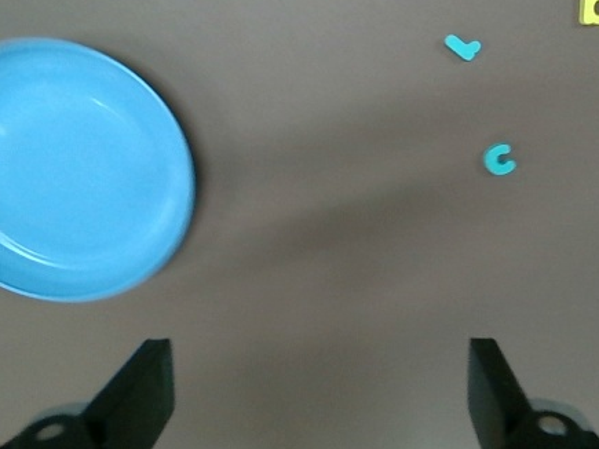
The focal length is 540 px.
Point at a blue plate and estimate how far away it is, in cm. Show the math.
Pixel: (53, 179)
Edge pixels: (52, 40), (52, 299)
Size in pixels = 299 - 40 = 259 px
Physical size ≈ 19.8 cm
Depth = focal length × physical size / size in pixels = 540 × 19.8 / 259 = 41.3 cm
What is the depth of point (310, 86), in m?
0.410
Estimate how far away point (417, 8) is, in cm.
40.3
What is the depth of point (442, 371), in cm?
46.7
